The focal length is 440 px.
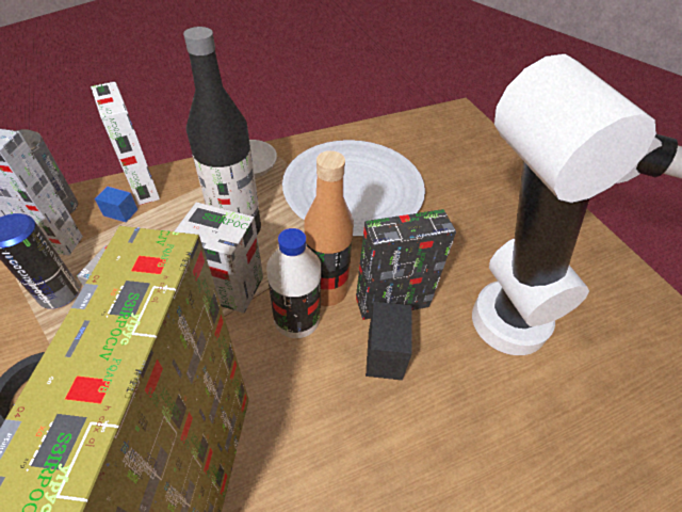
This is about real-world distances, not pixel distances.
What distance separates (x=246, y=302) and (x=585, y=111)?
44.9cm

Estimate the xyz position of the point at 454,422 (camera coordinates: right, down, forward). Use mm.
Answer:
(134, 197, 525)

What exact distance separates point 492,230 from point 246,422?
478 mm

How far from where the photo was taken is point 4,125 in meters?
2.112

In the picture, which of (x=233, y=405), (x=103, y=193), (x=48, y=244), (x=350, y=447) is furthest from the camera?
(x=103, y=193)

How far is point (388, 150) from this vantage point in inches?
32.27

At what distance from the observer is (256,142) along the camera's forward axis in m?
0.803

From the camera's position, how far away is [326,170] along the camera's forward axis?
455 mm

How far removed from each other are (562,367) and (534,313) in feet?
0.421

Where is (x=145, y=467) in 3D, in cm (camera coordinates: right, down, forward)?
(-11.4, 12.3, 26.0)

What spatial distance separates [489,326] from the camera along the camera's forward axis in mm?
573

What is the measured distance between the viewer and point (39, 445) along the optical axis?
214 mm

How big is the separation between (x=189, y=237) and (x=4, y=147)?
14.80 inches

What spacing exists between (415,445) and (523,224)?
0.898 feet

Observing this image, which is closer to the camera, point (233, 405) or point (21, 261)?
point (233, 405)

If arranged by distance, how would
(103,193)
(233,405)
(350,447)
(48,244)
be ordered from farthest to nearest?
(103,193) → (48,244) → (350,447) → (233,405)

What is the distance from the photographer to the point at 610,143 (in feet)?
1.013

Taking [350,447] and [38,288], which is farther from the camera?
[38,288]

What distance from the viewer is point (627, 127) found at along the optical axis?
0.301m

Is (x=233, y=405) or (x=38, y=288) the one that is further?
(x=38, y=288)

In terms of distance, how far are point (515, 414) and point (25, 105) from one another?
263.5cm

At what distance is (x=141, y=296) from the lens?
271 mm

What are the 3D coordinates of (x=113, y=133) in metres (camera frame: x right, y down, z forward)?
(-0.321, -0.172, 0.627)
